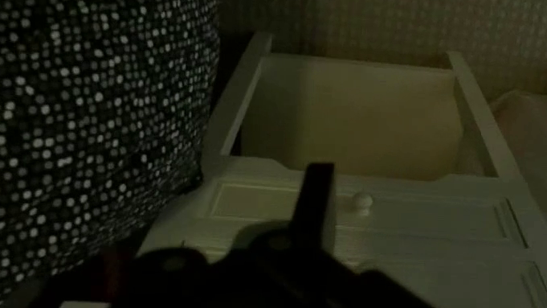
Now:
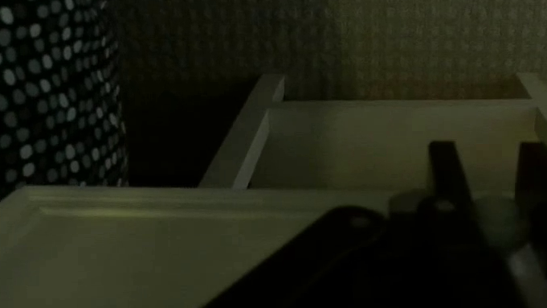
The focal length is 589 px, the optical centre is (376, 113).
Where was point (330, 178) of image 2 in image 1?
[302, 113]
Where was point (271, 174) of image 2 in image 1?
[258, 105]
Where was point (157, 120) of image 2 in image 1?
hidden
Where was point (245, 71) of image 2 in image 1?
[243, 27]
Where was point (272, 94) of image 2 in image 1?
[264, 46]
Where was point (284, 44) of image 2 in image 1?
[275, 11]
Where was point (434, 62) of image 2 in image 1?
[387, 36]
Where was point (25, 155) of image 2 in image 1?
[192, 49]
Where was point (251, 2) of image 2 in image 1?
out of view
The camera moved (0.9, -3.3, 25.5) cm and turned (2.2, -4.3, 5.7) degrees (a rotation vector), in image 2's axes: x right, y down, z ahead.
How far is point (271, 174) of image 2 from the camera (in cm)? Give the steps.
Same point in image 1: (258, 105)
Lens distortion: small
With the camera's turn undone = (258, 105) rotated by (-2.2, 4.3, -5.7) degrees = (304, 137)
Disparity in y = 137 - 174 = -37 px
Pixels from centre = 137 - 113 = 24 px
Depth = (focal length * move down - pixels from centre * move ahead) / disparity = (589 * (-3.3) - 24 * 25.5) / (-37) = (-1943.7 - 612) / (-37) = -2555.7 / (-37) = 69.1 cm
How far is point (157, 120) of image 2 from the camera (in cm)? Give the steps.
Same point in image 1: hidden, so can't triangulate
Estimated depth: about 79.7 cm
